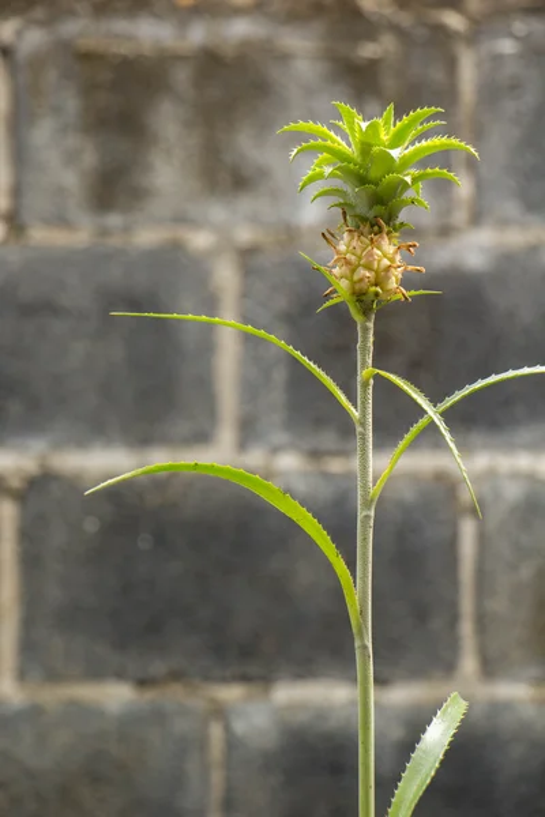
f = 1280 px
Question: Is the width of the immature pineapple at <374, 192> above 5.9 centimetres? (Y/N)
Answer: Y

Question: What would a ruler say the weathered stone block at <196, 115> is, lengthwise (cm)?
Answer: 39.5 centimetres end to end.

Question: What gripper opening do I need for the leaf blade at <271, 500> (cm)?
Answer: I'd put it at 1.0 centimetres.

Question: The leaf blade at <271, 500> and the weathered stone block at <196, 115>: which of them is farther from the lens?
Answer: It's the weathered stone block.

